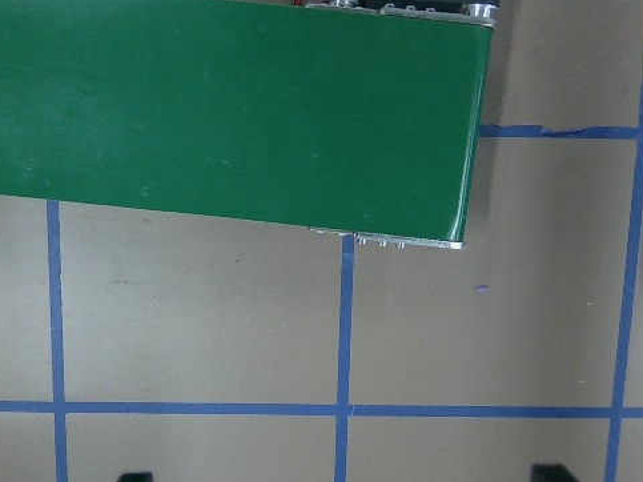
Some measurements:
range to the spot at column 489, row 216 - 52.1 centimetres
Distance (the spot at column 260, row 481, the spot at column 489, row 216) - 30.5 centimetres
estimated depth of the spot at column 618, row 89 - 51.3 centimetres
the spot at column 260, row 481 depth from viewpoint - 54.3 centimetres
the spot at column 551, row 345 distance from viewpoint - 53.9 centimetres
